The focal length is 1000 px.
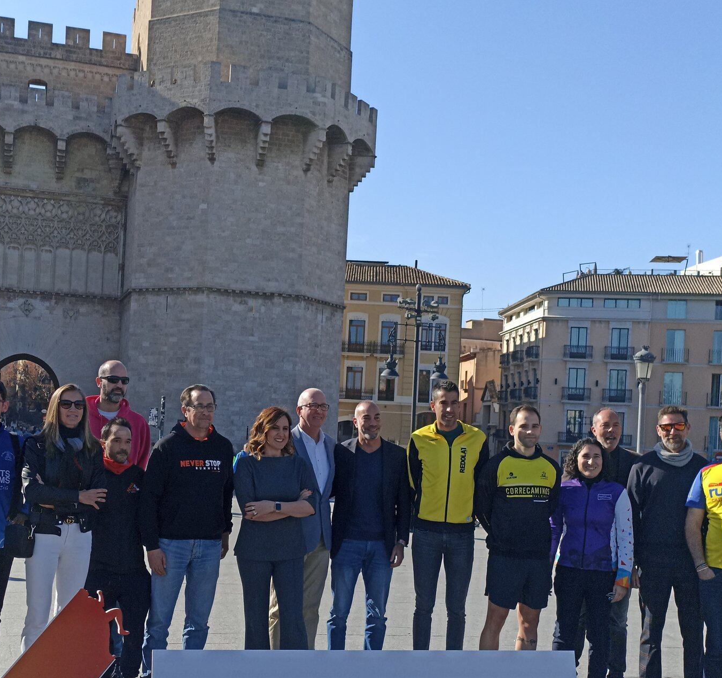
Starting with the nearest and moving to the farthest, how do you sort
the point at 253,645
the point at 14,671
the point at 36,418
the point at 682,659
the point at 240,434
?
the point at 14,671 → the point at 253,645 → the point at 682,659 → the point at 240,434 → the point at 36,418

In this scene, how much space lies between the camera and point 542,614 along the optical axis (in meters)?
8.50

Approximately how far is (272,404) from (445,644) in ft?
57.2

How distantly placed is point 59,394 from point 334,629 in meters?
2.17

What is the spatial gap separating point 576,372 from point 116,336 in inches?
1007

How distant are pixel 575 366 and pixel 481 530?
1056 inches

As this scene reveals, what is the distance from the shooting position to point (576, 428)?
45.1 meters

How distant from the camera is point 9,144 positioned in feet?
78.3

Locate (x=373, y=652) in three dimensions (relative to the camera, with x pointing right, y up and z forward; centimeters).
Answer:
(5, -141, 448)

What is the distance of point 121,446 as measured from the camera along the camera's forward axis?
555cm

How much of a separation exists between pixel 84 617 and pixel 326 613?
15.3 ft

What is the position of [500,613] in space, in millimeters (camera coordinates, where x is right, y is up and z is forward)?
(822, -1623, 5943)

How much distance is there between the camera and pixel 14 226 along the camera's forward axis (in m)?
24.6

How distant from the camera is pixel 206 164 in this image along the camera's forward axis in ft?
76.9

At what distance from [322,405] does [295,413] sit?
1865 centimetres

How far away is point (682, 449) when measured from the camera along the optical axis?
6.22 m

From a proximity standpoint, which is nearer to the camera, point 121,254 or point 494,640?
point 494,640

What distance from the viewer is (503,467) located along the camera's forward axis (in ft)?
19.5

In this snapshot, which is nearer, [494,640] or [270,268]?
[494,640]

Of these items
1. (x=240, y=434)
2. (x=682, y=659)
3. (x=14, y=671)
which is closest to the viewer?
(x=14, y=671)

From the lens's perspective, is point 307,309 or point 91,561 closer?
point 91,561

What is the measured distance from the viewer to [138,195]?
79.2ft

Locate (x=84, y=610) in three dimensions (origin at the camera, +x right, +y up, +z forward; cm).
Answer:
(-119, -117, 422)
